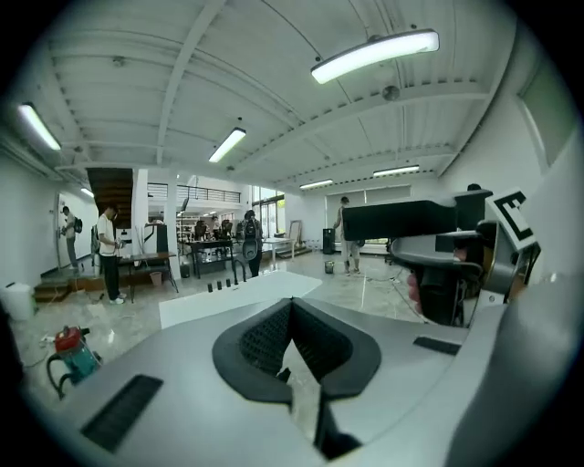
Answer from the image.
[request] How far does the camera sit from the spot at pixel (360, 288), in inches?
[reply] 90.3 inches
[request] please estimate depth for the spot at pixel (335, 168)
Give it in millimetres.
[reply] 3624 millimetres
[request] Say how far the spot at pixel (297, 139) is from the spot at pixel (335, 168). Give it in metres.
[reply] 1.920 metres
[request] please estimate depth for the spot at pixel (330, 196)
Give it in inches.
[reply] 213.8 inches
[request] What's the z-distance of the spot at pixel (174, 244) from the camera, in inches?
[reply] 103.0 inches
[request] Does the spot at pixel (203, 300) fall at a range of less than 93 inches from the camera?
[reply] yes
